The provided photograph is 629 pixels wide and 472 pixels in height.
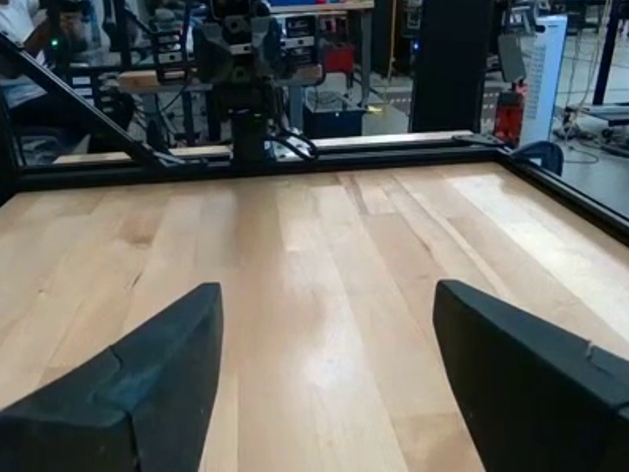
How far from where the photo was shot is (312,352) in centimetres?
37.5

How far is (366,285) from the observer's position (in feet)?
1.51

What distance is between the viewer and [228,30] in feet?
1.81

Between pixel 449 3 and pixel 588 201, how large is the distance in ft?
2.44

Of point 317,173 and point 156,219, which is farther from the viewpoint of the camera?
point 317,173

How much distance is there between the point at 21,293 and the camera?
1.457ft

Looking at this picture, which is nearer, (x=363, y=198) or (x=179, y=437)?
(x=179, y=437)

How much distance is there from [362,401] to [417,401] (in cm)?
3.5

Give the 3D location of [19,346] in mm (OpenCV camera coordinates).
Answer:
(-226, 85, 377)

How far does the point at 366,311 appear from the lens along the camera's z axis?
0.42 m

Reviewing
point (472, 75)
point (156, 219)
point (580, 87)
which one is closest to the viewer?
point (156, 219)

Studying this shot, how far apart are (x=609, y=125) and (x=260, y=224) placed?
12.413 feet

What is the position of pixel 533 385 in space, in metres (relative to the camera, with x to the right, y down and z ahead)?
(0.030, 0.021, 0.074)

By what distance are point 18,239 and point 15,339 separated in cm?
20.3

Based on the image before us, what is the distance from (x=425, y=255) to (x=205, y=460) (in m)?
0.30

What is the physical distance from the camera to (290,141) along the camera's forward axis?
76.7 cm

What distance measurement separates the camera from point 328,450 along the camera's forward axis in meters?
0.30

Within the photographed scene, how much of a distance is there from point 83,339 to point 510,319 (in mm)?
372

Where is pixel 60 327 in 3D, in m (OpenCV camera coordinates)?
(-0.205, 0.074, 0.400)

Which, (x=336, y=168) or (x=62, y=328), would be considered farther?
(x=336, y=168)

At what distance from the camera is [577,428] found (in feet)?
0.22

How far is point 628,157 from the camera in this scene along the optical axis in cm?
355.7

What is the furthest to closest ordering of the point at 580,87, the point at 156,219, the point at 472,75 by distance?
the point at 580,87 → the point at 472,75 → the point at 156,219
